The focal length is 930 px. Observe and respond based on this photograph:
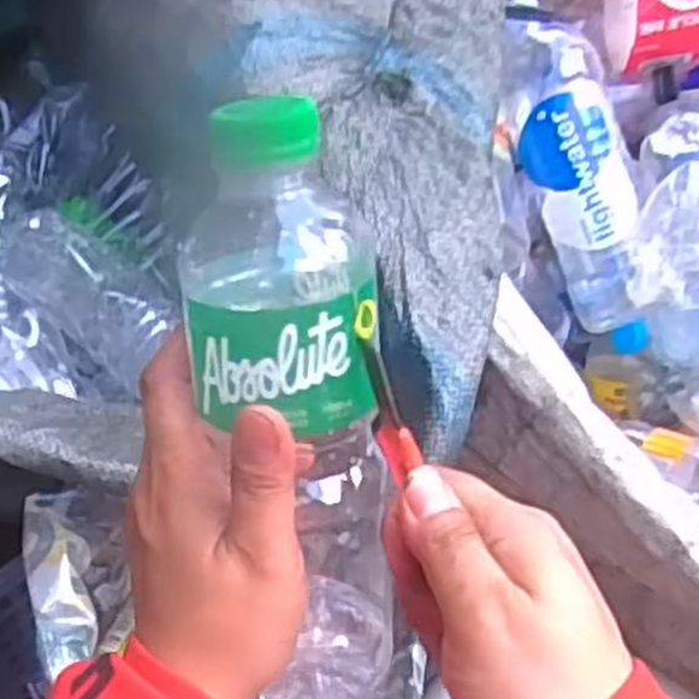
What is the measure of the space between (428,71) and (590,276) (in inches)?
12.70

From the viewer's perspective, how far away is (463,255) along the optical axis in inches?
22.64

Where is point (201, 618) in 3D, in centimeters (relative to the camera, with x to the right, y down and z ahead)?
(-4.6, 8.4, 27.8)

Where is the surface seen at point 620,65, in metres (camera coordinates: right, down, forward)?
(0.220, -0.228, 0.911)

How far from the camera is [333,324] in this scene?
0.919 feet

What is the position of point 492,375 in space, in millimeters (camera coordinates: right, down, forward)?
(81, 20, 579)

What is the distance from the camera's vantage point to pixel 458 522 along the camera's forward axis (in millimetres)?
283

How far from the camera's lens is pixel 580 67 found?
837mm

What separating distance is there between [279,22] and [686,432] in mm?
484

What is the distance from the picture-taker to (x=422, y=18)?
66.2 cm

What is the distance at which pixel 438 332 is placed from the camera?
0.551 metres

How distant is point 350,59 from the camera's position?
2.228 feet

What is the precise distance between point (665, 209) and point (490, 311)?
0.963ft

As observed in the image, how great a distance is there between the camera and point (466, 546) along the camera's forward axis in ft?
0.899

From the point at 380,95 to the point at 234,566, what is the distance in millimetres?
406

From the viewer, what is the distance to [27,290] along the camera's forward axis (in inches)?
29.93
